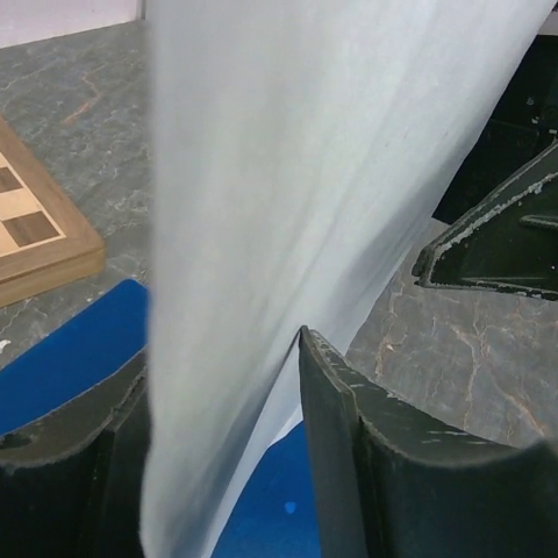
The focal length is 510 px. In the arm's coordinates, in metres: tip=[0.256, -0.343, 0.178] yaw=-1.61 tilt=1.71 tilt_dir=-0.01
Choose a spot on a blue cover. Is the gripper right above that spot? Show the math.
Blue cover: pixel (270, 529)
Going straight down, the gripper lands at: (180, 548)
Offset right in the picture ~ 0.049 m
Offset up in the picture ~ 0.013 m
Picture right, in the arm's axes = (cos(yaw), sin(yaw)) = (cos(-1.61), sin(-1.61)) = (-0.039, -0.999)
Picture up, in the arm's axes = (-sin(yaw), cos(yaw)) = (0.999, -0.039)
Move = offset right * picture right + offset up * picture up = 0.049 * (-0.039, -0.999) + 0.013 * (0.999, -0.039) = (0.011, -0.049) m
Target = tip + move = (0.256, -0.343) + (0.011, -0.049) = (0.267, -0.392) m
Length of the move = sqrt(0.011**2 + (-0.049)**2) = 0.050 m
Lined up (within 0.02 m)? 0.050 >= 0.02, so no
